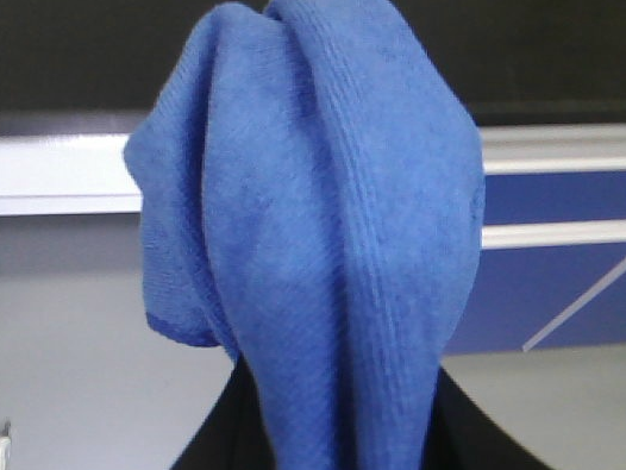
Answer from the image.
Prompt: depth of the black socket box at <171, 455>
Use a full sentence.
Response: This image doesn't seem to have a black socket box in it.

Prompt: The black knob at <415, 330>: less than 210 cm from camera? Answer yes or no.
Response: I can't find the black knob in this picture.

Prompt: With pixel <406, 300> as zero, what's the depth of the grey floor at <73, 326>? Tell me briefly.
Response: I'd say 106.1 cm.

